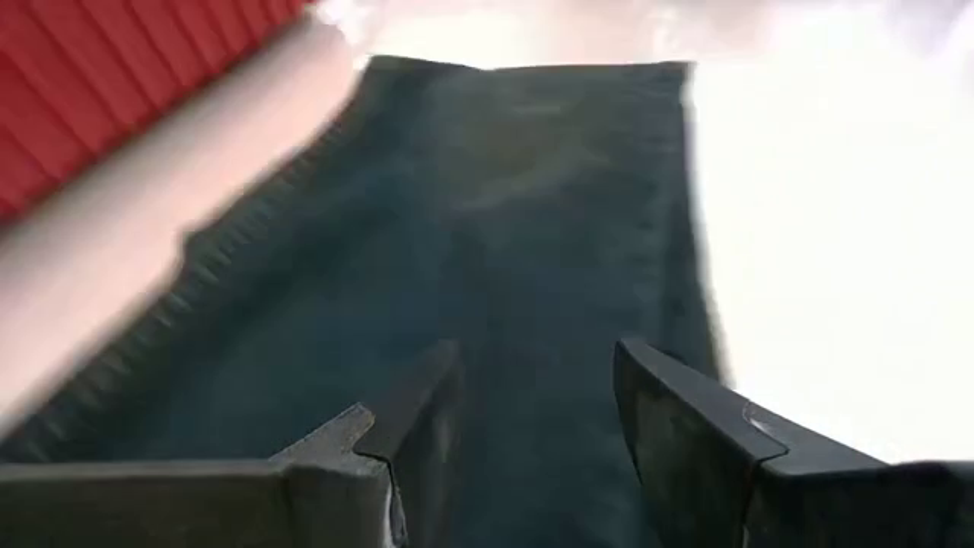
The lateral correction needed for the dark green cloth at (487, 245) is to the left.
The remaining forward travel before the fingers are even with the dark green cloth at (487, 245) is 15.1 cm.
